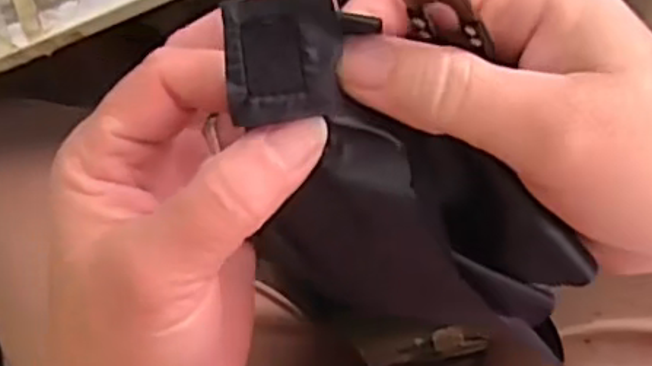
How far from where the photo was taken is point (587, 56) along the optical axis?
8.23 inches

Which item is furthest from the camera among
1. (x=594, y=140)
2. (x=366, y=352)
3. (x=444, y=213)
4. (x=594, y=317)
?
(x=366, y=352)

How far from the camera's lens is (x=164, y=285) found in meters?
0.209

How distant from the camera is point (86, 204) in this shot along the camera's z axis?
227mm

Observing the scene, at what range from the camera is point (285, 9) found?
0.669 ft

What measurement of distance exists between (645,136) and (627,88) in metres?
0.013

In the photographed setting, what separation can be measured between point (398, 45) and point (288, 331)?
32.0 centimetres

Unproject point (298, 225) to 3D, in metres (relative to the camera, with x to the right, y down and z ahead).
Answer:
(-0.008, 0.012, 0.245)

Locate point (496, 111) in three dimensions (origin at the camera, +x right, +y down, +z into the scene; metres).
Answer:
(0.042, -0.017, 0.203)

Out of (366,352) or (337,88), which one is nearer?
(337,88)

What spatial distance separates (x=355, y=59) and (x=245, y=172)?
40 millimetres

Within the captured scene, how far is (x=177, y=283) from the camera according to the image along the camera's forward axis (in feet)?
0.691

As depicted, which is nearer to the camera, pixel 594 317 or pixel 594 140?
pixel 594 140

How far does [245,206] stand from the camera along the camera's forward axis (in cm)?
20.8

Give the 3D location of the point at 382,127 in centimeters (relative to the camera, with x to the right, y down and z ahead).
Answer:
(1.5, -1.5, 22.2)

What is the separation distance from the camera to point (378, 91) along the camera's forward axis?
213 millimetres

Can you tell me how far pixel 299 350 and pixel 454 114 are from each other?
1.072ft

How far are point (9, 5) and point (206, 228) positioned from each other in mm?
274

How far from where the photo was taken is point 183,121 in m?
0.233

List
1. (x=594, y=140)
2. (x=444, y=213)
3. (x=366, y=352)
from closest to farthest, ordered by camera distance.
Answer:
(x=594, y=140)
(x=444, y=213)
(x=366, y=352)

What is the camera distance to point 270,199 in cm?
21.3

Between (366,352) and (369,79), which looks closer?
(369,79)
